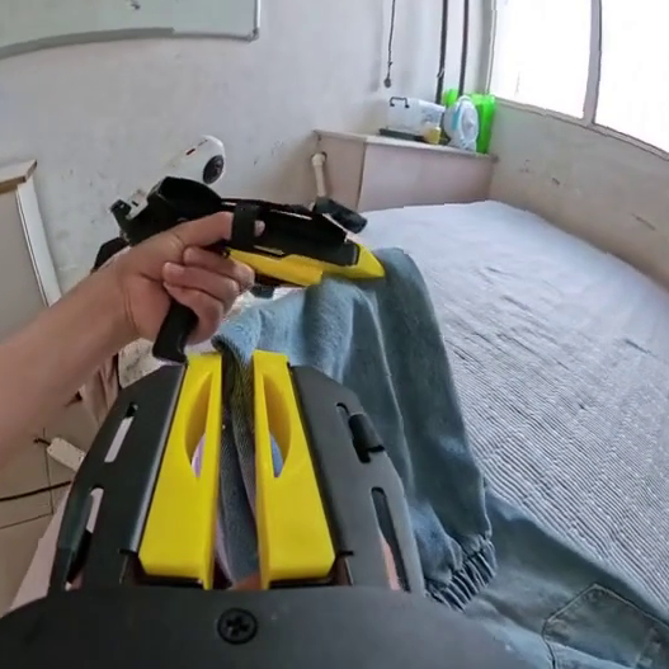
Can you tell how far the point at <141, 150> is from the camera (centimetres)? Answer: 100.7 centimetres.
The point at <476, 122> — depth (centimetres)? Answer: 161.8 centimetres.
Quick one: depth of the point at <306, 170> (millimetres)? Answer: 1450 millimetres.
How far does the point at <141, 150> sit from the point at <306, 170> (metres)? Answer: 0.692 metres.
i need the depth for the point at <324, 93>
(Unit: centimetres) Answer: 131.2 centimetres.
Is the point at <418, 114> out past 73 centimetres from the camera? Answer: Yes.
